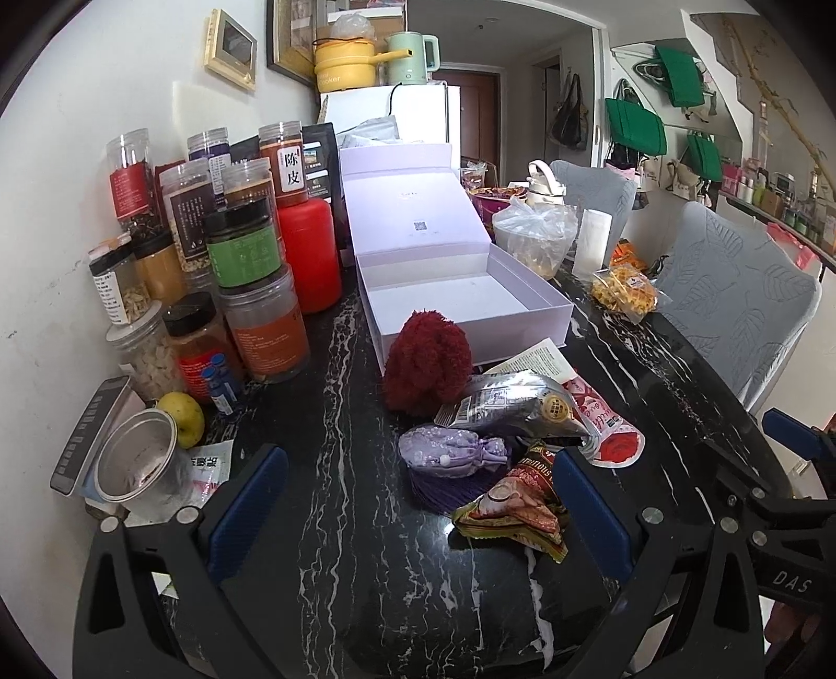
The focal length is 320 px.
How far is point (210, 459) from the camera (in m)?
0.24
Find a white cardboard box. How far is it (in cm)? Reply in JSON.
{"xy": [425, 253], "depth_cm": 48.5}
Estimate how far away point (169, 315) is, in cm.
24.8
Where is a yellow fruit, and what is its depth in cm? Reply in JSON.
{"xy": [178, 404], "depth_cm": 23.4}
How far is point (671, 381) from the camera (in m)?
0.31
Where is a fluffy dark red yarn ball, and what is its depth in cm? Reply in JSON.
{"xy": [428, 364], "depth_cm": 22.3}
